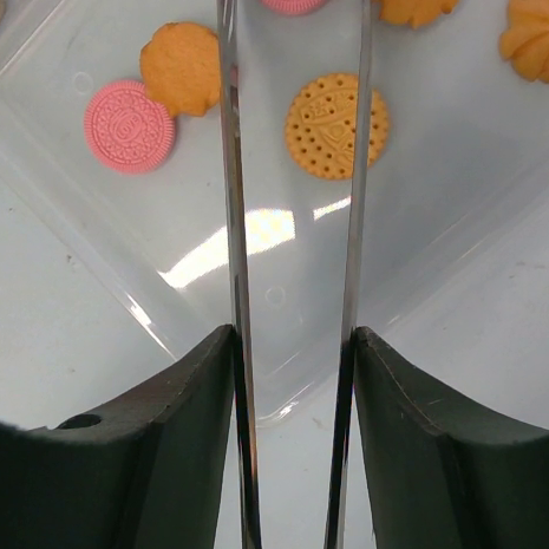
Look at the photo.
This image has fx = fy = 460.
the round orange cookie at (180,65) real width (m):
0.037
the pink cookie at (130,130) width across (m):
0.045
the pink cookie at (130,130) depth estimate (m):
0.223
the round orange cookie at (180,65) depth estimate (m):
0.209
